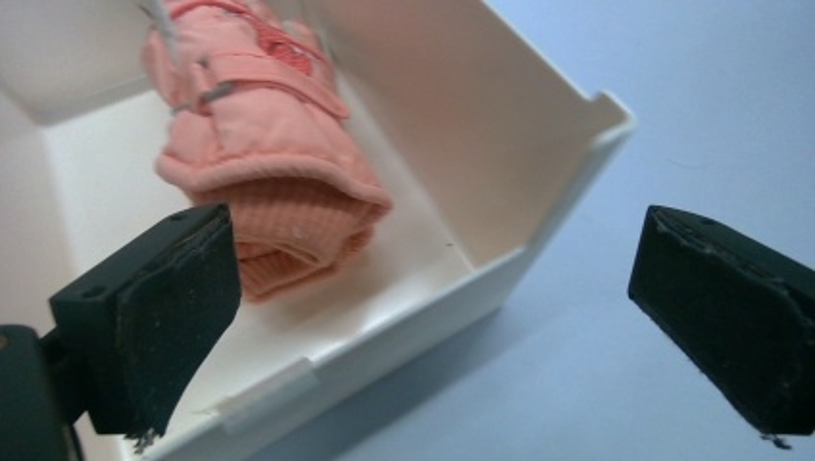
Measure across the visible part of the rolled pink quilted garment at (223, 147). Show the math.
Actual span ≈ 8.7 cm
Edge pixels: (161, 176), (338, 96)
Apparent span = √((338 - 161)² + (176 - 96)²) = 194 px
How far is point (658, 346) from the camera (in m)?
0.23
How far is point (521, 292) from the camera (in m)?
0.24
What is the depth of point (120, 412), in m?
0.06
